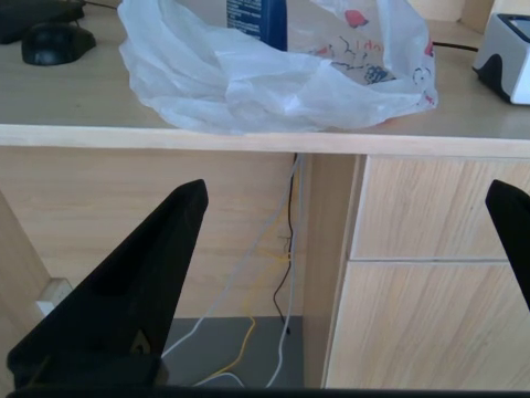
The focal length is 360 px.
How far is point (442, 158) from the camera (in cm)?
30.4
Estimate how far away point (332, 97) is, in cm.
22.4
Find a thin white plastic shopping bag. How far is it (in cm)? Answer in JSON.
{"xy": [279, 76], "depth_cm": 20.3}
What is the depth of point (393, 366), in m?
0.516
